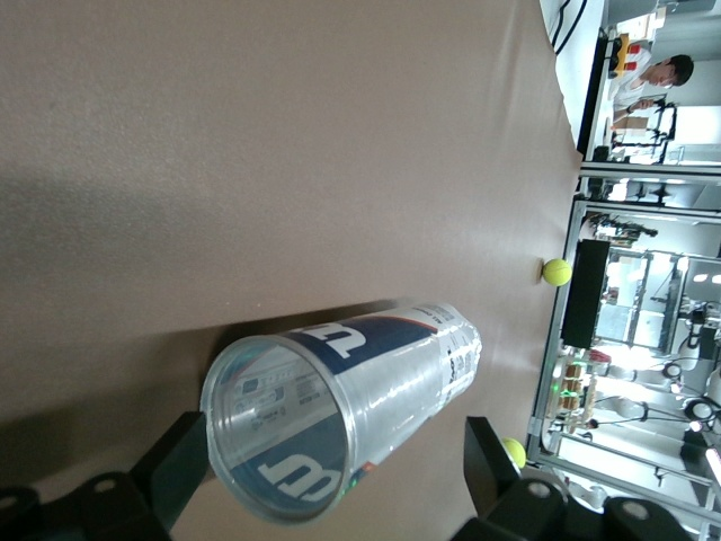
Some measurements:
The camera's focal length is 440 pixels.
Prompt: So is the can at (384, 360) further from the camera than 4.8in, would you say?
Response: yes

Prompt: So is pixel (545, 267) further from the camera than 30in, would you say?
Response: yes

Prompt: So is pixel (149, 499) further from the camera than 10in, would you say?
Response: no

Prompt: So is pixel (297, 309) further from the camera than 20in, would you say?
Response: no

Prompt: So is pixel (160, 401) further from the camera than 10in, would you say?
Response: no

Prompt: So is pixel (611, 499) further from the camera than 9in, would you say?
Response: no

